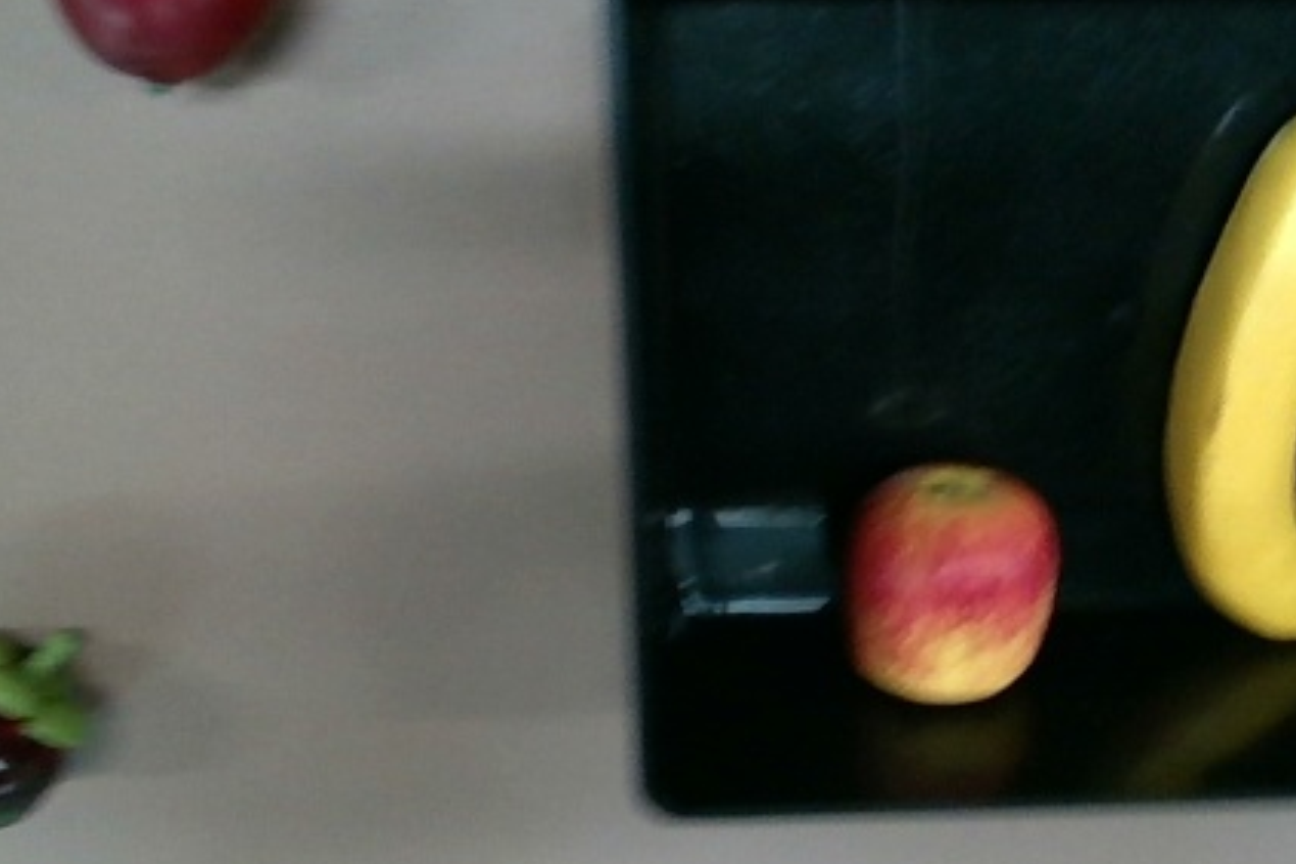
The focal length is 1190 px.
Mirror the photo across its vertical centre line. From the apple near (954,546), which way is the banana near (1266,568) now, right or left?
left

Which border of the frame, left or right, lies furthest from the banana?
left

